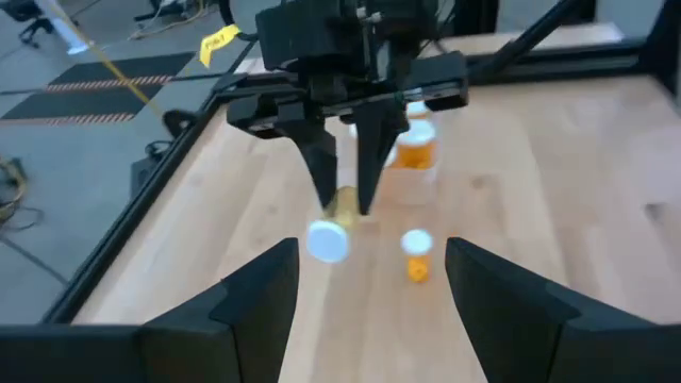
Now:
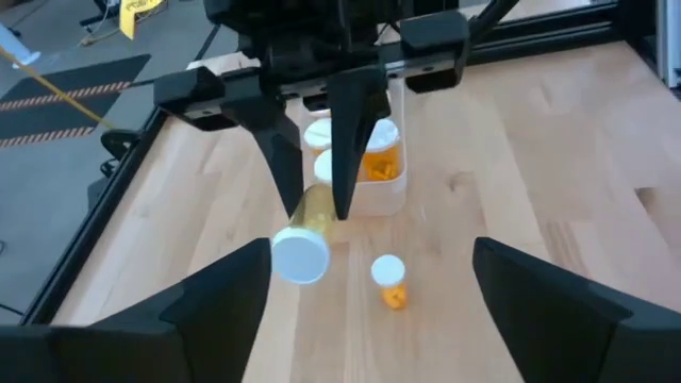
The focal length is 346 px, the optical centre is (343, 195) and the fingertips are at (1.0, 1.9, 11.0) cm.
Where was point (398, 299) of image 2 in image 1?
[420, 273]
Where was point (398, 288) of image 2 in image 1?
[422, 263]
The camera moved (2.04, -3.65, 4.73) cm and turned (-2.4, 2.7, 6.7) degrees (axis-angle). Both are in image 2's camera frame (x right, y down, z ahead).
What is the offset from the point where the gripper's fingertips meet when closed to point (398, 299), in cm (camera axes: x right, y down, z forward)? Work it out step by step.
Same point in image 1: (420, 273)
Lens distortion: small
Without the rotation = (420, 273) rotated by (2.4, -2.7, -6.7) degrees = (410, 249)
Parallax in y = 249 − 299 = -50 px
Pixels from centre = 249 − 195 = 54 px
Depth = (focal length × move down − pixels from centre × move ahead) ÷ parallax = (346 × (-3.65) − 54 × 4.73) ÷ (-50) = (-1262.9 − 255.42) ÷ (-50) = -1518.32 ÷ (-50) = 30.4 cm
Right of the camera = (x − centre x) × depth ÷ focal length = (398 − 343) × 30.4 ÷ 346 = 4.8 cm
Down from the camera = (y − centre y) × depth ÷ focal length = (299 − 195) × 30.4 ÷ 346 = 9.1 cm
Offset = (right, down, depth) − fingertips = (4.8, 9.1, 30.4) − (1.0, 1.9, 11.0) = (3.8, 7.2, 19.4) cm
Would closing now pinch that exact spot? no
